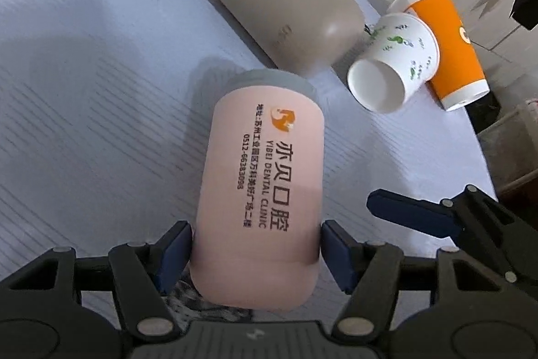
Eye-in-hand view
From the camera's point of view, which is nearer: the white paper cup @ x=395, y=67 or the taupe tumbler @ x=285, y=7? The nearer one is the taupe tumbler.
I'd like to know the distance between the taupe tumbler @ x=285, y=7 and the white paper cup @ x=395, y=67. approx 96 mm
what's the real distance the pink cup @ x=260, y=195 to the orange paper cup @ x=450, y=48 Approximately 292 mm.
